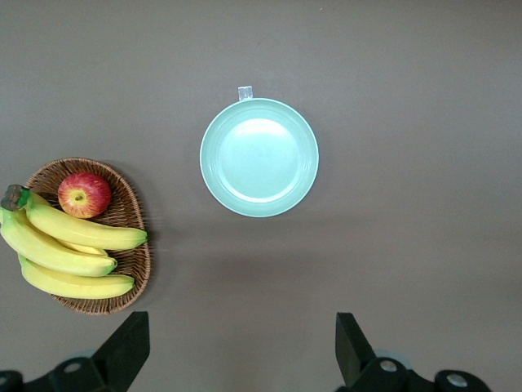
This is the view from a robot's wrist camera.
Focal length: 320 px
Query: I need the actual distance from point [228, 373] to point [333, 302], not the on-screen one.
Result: roughly 246 mm
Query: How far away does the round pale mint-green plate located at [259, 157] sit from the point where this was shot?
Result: roughly 544 mm
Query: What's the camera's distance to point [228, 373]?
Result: roughly 607 mm
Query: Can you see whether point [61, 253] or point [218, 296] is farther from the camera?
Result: point [218, 296]
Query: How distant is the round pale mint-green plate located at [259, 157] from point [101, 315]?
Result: roughly 419 mm
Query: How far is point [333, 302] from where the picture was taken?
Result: roughly 584 mm
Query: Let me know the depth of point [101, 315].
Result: roughly 591 mm
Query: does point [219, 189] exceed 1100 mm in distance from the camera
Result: no
